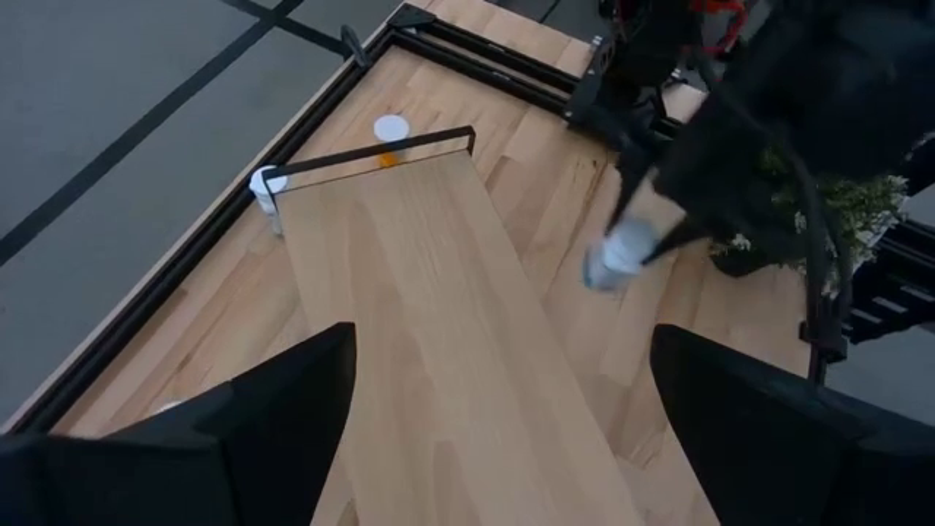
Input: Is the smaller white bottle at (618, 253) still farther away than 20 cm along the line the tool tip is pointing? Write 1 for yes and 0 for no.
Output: 1
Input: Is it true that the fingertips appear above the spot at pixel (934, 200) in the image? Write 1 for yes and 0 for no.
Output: 0.
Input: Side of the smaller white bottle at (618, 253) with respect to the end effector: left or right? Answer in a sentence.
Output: To bring the tool in line with the smaller white bottle at (618, 253), nudge it right.
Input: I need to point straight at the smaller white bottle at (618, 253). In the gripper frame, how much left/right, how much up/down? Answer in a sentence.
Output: The alignment correction needed for the smaller white bottle at (618, 253) in the gripper frame is 11.1 cm right and 6.7 cm down.
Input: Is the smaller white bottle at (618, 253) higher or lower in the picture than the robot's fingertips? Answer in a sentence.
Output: In the picture, the smaller white bottle at (618, 253) appears higher than the robot's fingertips.
